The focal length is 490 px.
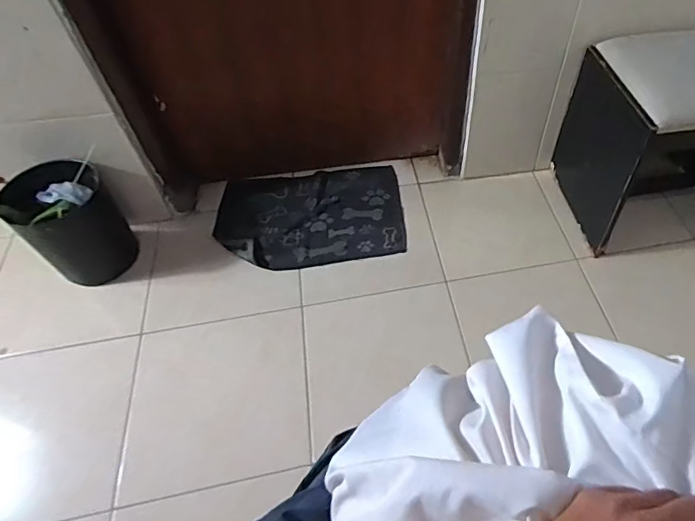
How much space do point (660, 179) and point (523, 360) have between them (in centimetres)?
150.3

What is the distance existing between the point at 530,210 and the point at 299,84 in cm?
85.3

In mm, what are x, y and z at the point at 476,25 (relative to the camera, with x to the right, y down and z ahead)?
(328, -600, 1159)

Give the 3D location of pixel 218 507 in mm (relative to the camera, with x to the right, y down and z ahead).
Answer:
(-268, 535, 1203)

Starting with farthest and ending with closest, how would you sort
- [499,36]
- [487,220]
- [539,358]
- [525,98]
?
[487,220] → [525,98] → [499,36] → [539,358]

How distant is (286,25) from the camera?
1539 mm

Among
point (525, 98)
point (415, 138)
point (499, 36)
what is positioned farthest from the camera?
point (415, 138)

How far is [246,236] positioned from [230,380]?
0.456 meters

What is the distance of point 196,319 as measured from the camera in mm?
1444

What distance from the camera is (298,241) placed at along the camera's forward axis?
1.543 meters

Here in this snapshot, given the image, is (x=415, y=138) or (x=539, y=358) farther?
(x=415, y=138)

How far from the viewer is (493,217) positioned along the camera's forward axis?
1506 mm

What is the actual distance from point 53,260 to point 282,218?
1.920ft

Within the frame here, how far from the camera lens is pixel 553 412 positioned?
14.41 inches

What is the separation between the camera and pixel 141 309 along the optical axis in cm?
146.7

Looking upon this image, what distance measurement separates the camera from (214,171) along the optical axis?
1.649m

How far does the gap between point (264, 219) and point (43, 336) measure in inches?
24.92

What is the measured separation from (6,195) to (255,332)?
66.9cm

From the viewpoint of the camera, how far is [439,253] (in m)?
1.444

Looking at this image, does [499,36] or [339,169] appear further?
[339,169]

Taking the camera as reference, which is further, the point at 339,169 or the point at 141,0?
the point at 339,169

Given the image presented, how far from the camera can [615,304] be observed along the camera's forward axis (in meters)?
1.336

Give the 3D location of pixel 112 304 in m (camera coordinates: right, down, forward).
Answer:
(-0.626, 0.109, 1.504)
